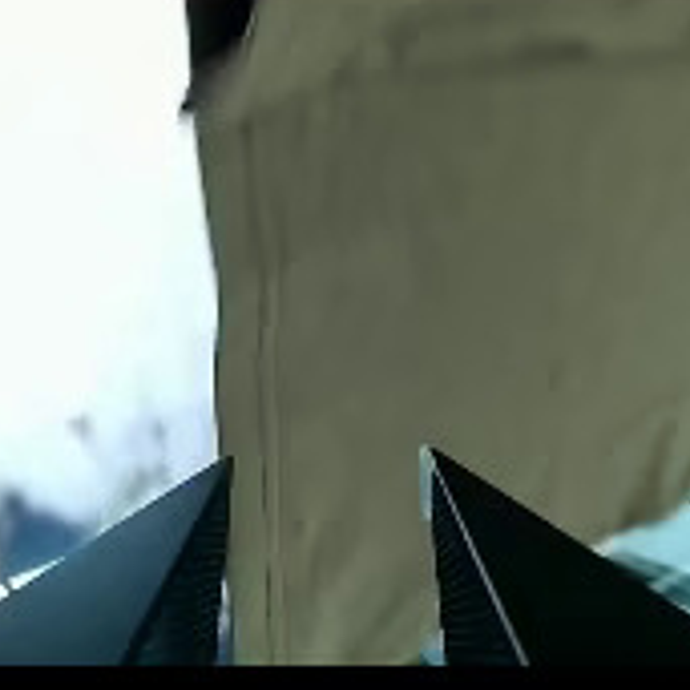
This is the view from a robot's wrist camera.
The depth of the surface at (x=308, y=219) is 27 cm.
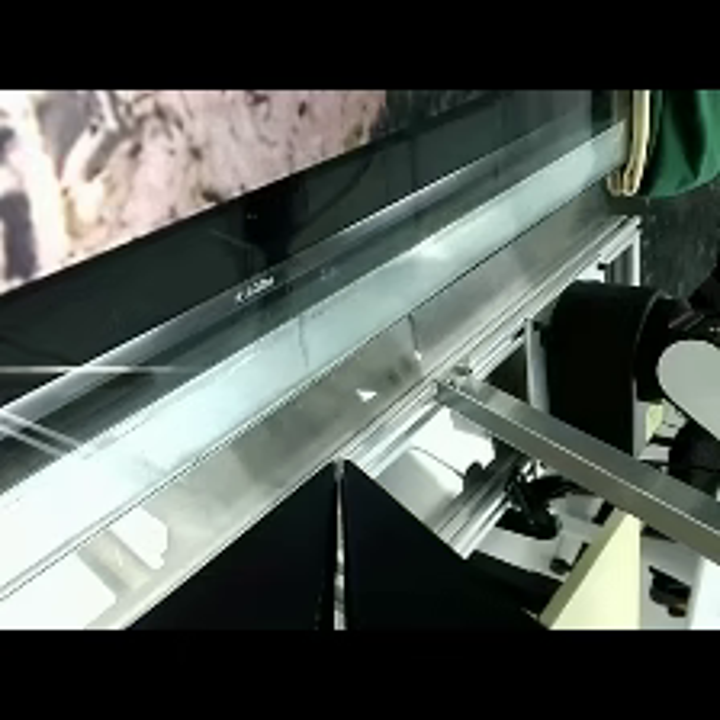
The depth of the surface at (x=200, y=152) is 34 cm.
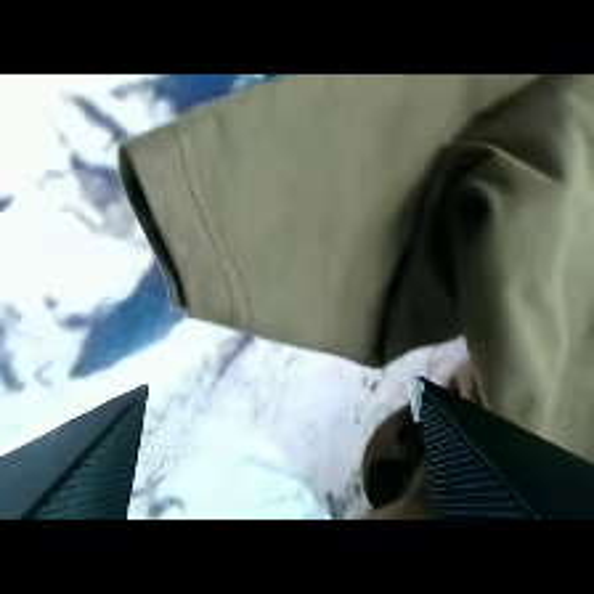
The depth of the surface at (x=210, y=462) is 29 cm.
